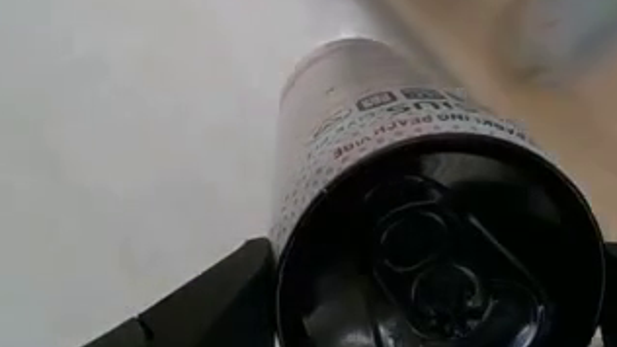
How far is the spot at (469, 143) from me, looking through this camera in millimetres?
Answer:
91 mm
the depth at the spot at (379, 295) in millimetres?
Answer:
95 mm
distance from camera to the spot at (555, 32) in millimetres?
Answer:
267 mm
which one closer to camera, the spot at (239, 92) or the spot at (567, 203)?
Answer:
The spot at (567, 203)
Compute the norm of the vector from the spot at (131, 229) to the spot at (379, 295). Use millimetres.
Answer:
287 mm
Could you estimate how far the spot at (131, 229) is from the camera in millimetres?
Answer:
361 mm
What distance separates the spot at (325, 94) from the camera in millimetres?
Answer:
148 mm
